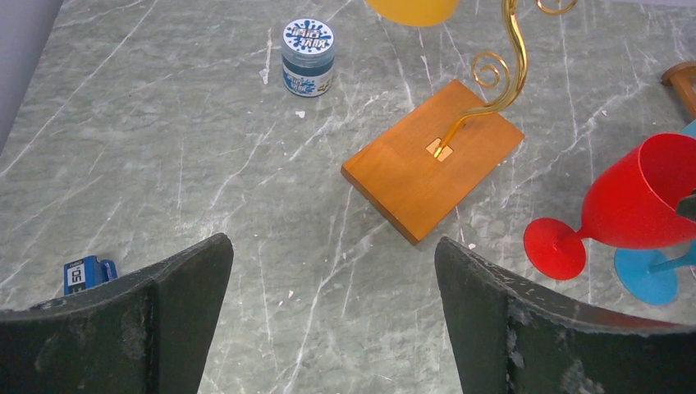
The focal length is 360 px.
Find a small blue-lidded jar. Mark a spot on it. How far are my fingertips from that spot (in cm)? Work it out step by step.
Where the fingertips would meet: at (332, 241), depth ≈ 14.9 cm
Small blue-lidded jar: at (308, 49), depth ≈ 39.9 cm
Ahead = object depth - fingertip depth = 39.9 - 14.9 = 25.0 cm
Right of the fingertips ≈ -3.8 cm
Down from the fingertips ≈ -18.7 cm
Distance = √(ahead² + right² + down²) = √(25.0² + (-3.8)² + (-18.7)²) = 31.5 cm
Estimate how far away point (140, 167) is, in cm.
39.0
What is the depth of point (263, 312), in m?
0.342
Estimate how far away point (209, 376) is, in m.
0.314
